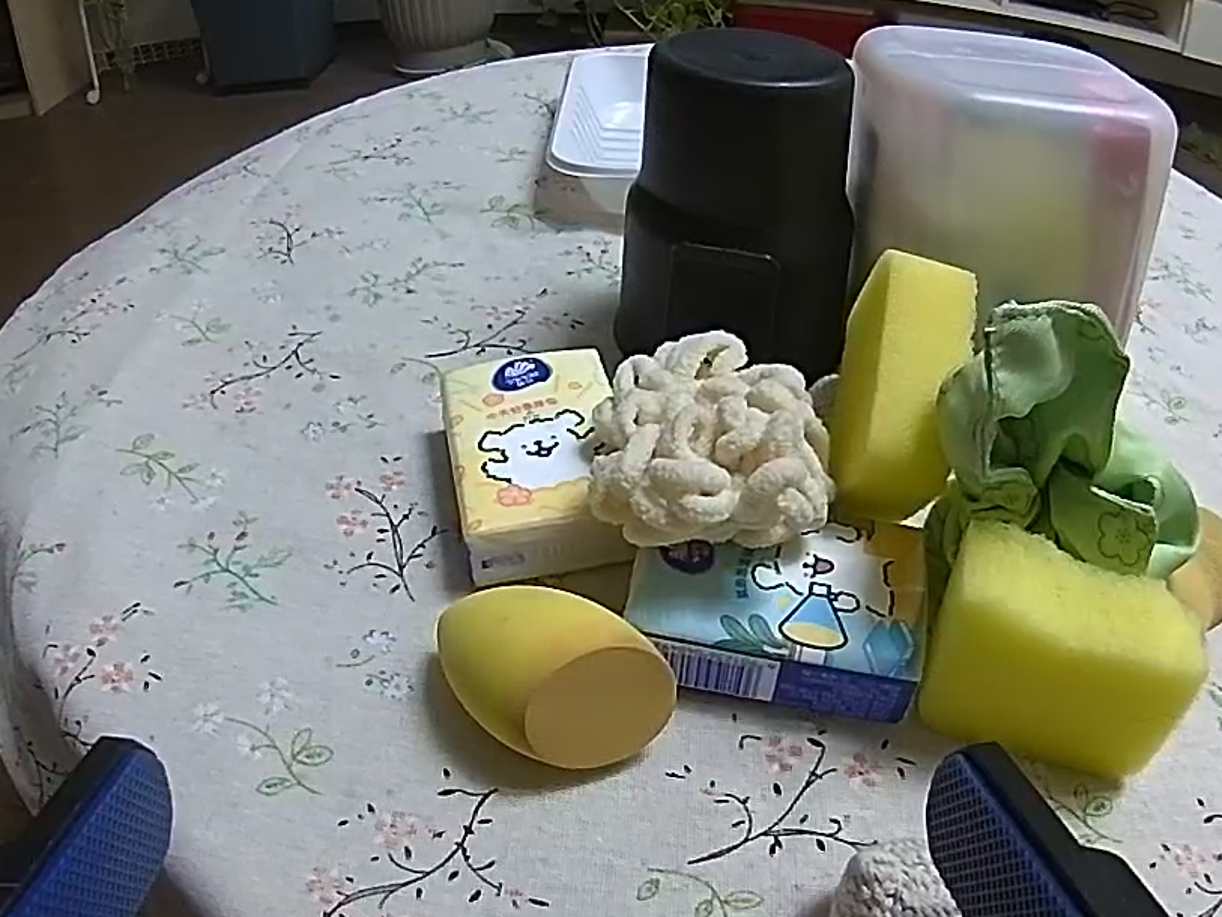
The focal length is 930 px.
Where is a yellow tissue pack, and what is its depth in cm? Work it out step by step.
Position in the image: (531, 468)
Edge pixels: (450, 477), (585, 457)
Span in pixels = √((585 − 450)² + (477 − 457)²) = 136 px
Physical span ≈ 3.8 cm
Depth = focal length × physical span / span in pixels = 930 × 3.8 / 136 = 26.0 cm
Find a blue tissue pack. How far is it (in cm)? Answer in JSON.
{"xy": [779, 633], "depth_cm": 21.2}
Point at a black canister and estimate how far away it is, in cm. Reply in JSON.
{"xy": [741, 190], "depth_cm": 27.4}
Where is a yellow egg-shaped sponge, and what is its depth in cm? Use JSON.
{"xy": [553, 678], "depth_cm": 19.5}
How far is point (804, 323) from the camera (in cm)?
30.3
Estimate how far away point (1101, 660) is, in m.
0.175
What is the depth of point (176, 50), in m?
2.211
